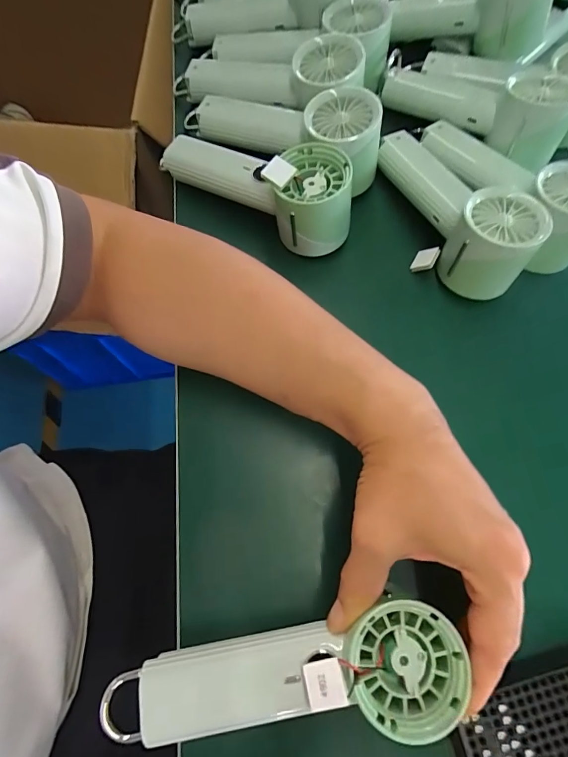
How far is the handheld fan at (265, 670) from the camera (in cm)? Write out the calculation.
Opposite edges: (108, 684), (471, 681)
Actual size ≈ 19.7 cm
Size in pixels = √((471 - 108)² + (684 - 681)²) = 363 px
Focal length ≈ 390 px
Depth = focal length × actual size / size in pixels = 390 × 19.7 / 363 = 21.2 cm
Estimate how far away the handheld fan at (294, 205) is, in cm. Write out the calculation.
Opposite edges: (160, 168), (351, 178)
Actual size ≈ 16.2 cm
Size in pixels = √((351 - 160)² + (178 - 168)²) = 191 px
Depth = focal length × actual size / size in pixels = 390 × 16.2 / 191 = 33.1 cm
